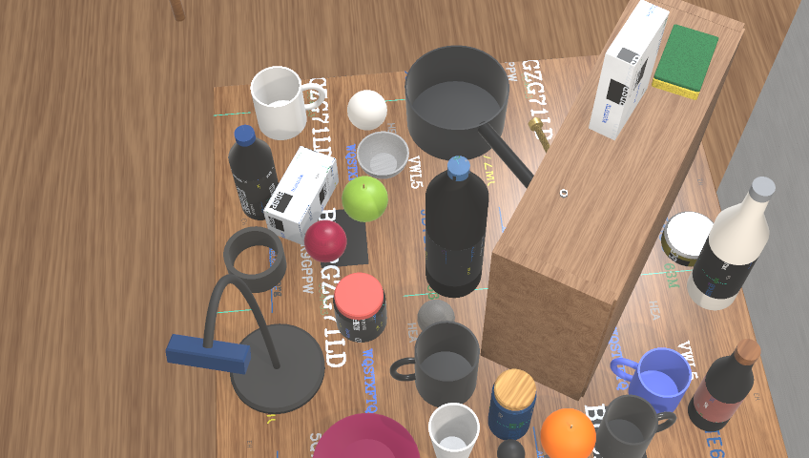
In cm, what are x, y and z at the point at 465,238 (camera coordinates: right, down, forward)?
(8.5, 1.3, 153.9)

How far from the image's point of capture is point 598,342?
142.8cm

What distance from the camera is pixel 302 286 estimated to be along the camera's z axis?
1717mm

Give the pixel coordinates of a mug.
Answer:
(443, 360)

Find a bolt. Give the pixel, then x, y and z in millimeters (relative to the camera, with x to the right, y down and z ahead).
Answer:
(537, 127), at (222, -170, 1837)

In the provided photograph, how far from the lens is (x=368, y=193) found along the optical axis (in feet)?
5.645

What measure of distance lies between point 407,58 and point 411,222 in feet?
3.306

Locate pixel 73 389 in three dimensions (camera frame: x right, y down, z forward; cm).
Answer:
(-68.6, 33.3, 228.3)

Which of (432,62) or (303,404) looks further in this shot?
(432,62)

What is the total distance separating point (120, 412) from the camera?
2.257m

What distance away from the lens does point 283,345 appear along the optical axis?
164.9cm

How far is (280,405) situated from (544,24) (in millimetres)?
1467

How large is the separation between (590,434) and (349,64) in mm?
1403

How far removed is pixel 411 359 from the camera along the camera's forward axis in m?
1.554

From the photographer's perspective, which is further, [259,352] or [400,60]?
[400,60]

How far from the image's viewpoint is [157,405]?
2.263 metres

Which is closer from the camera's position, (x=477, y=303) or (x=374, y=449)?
(x=374, y=449)

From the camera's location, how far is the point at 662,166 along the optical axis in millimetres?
1427

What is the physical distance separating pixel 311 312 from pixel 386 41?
118.7 cm
